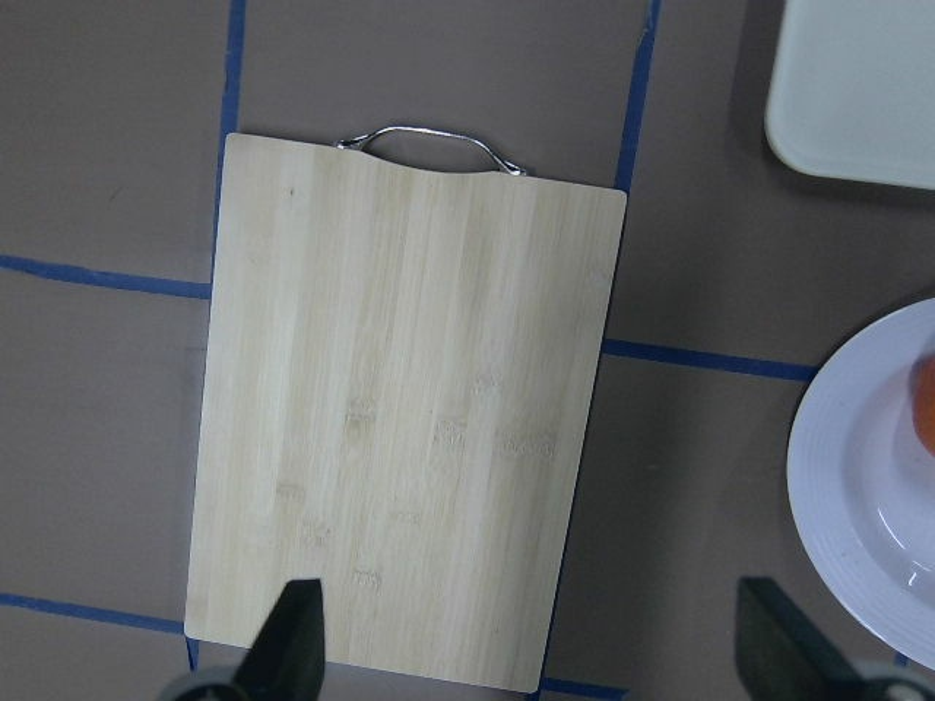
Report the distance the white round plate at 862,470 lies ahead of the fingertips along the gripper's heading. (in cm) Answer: Roughly 25.1 centimeters.
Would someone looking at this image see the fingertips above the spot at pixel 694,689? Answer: Yes.
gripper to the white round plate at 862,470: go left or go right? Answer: I'm going with right.
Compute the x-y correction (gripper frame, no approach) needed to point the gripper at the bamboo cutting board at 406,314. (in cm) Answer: Move the gripper 5.2 centimeters to the left and 5.4 centimeters up.
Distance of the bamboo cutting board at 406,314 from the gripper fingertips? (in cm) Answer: approx 26.9 centimeters
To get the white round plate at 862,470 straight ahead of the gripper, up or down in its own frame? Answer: In gripper coordinates, the vertical direction toward the white round plate at 862,470 is down.
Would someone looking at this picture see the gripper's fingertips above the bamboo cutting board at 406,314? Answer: No.
